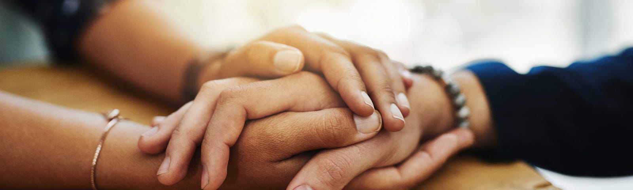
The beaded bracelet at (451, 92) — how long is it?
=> around 0.063m
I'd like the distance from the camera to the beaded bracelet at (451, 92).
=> around 0.377m
